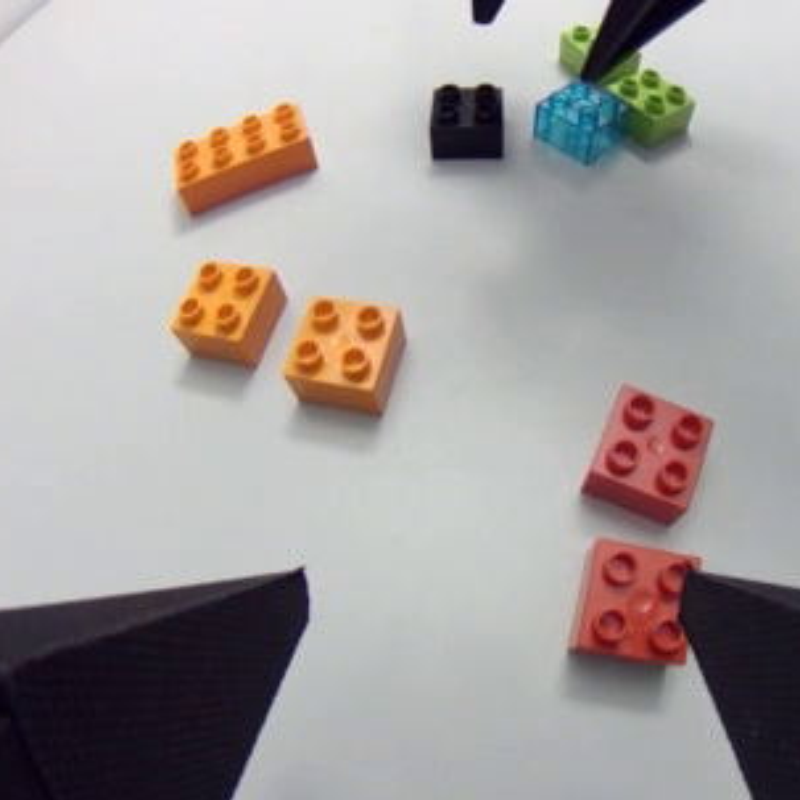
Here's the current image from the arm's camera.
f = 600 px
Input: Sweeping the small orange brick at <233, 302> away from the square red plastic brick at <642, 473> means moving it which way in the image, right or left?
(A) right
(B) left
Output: B
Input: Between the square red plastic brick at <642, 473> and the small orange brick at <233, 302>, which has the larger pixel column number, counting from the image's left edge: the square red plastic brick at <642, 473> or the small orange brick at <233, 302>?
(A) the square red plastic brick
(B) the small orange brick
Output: A
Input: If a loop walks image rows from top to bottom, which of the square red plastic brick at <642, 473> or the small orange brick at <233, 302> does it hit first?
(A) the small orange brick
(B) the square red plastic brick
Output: A
